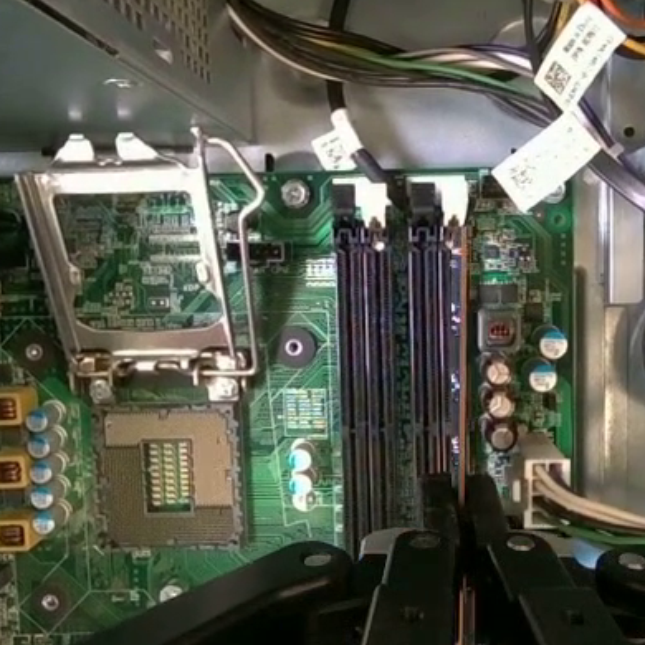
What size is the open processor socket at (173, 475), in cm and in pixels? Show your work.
Physical span: about 3.9 cm
Endpoints: (103, 477), (239, 474)
Span in the image = sqrt((239 - 103)^2 + (477 - 474)^2) = 136 px
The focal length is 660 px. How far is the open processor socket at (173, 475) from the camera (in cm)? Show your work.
Distance = focal length * physical span / span in the image = 660 * 3.9 / 136 = 18.9 cm
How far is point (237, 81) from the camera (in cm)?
17.4
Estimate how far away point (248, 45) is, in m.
0.186
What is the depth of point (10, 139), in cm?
17.0
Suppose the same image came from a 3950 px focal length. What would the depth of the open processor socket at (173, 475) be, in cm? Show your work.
Distance = focal length * physical span / span in the image = 3950 * 3.9 / 136 = 113.3 cm
